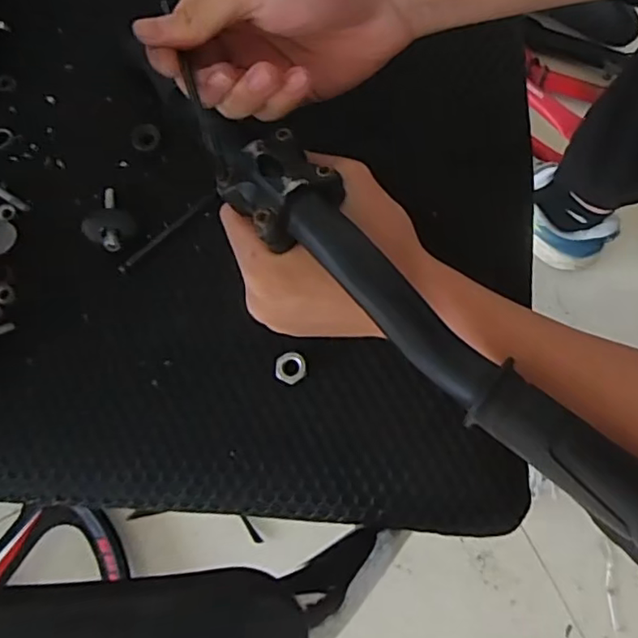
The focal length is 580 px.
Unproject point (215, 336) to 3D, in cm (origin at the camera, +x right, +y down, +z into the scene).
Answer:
(-5.8, 0.8, 34.3)

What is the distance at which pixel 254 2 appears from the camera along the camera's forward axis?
244mm

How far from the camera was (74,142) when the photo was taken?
0.38 metres

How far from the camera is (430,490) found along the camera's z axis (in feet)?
1.04

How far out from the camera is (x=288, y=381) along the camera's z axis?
328mm

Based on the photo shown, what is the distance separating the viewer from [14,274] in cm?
36.4

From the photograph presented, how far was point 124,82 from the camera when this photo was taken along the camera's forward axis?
388mm

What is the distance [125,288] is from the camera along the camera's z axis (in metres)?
0.35

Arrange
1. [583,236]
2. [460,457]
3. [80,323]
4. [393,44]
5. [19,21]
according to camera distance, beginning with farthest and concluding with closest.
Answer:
[583,236] → [19,21] → [80,323] → [460,457] → [393,44]

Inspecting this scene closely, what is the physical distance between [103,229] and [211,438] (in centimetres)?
13.7

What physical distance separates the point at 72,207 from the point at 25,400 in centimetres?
11.8

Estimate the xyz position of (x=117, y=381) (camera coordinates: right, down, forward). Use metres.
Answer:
(-0.111, 0.033, 0.345)

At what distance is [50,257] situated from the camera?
0.37 m

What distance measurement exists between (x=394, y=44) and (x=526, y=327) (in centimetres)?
15.3

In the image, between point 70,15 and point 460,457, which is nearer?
point 460,457

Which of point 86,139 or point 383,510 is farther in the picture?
point 86,139

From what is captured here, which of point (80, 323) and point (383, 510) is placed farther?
point (80, 323)

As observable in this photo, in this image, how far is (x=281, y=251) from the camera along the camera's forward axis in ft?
0.86

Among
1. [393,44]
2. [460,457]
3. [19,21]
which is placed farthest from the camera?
[19,21]

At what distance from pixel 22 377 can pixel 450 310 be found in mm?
247

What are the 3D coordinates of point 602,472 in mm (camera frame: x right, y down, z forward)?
(103, 55, 207)

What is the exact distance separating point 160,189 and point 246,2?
152mm

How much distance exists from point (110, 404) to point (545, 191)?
0.54m
